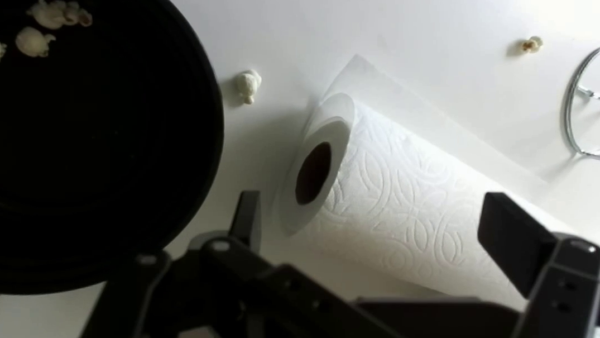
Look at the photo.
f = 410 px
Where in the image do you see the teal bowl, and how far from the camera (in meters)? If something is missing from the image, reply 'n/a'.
n/a
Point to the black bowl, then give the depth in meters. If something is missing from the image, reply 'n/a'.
212,110, 0.236m
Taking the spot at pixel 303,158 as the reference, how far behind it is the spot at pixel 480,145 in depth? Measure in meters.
by 0.097m
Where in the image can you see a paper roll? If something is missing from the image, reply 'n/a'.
405,167
